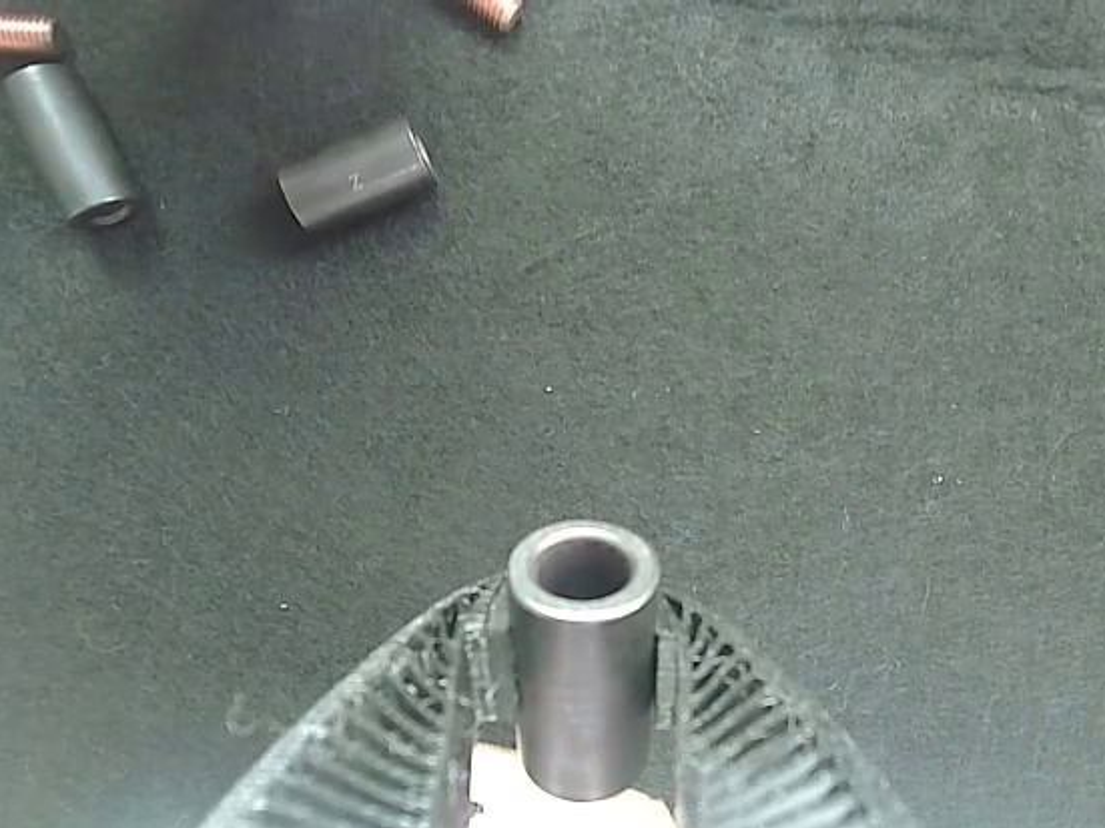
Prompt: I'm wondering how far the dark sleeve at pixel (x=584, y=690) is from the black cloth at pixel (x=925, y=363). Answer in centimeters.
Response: roughly 16.7 centimeters

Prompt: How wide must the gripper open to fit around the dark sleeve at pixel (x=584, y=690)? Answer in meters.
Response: About 0.019 meters.

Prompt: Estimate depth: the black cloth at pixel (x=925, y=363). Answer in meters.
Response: Around 0.247 meters.

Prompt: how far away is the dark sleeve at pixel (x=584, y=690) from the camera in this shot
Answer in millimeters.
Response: Roughly 118 millimeters.

